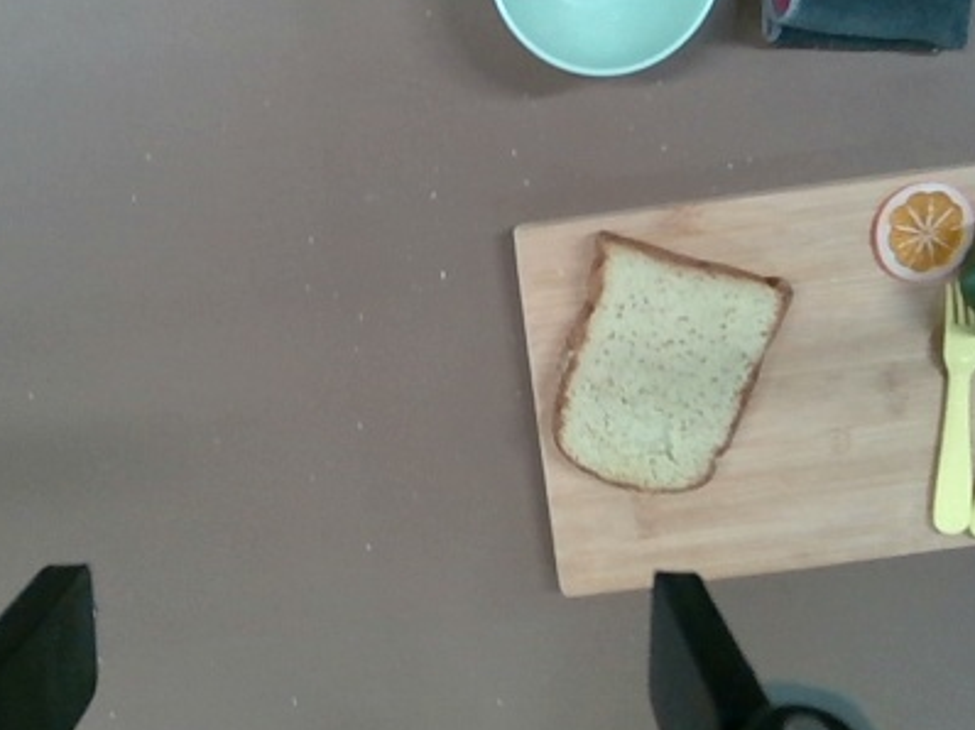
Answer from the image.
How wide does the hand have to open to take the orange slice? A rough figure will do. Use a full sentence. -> The span of the orange slice from edge to edge is 56 millimeters.
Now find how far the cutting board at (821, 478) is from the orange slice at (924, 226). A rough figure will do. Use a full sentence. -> Taking depth into account, the orange slice at (924, 226) and the cutting board at (821, 478) are 164 millimeters apart.
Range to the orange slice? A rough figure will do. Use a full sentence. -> Along the camera's viewing axis, the orange slice is 535 millimeters out.
